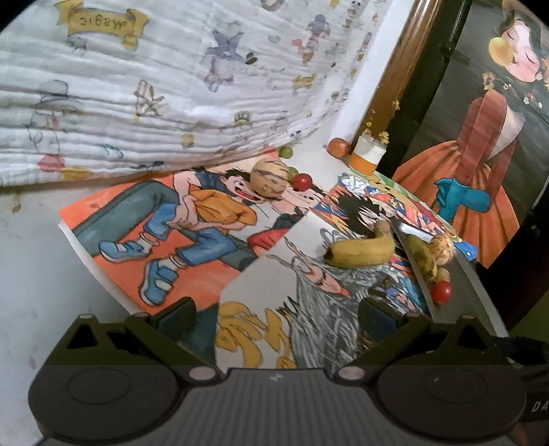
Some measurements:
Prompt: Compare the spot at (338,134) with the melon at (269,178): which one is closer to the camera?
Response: melon at (269,178)

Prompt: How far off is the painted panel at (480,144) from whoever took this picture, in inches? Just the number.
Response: 26.5

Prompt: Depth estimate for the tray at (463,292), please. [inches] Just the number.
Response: 13.2

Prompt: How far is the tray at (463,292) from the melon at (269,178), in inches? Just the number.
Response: 14.2

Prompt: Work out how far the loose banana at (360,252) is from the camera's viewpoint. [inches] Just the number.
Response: 9.9

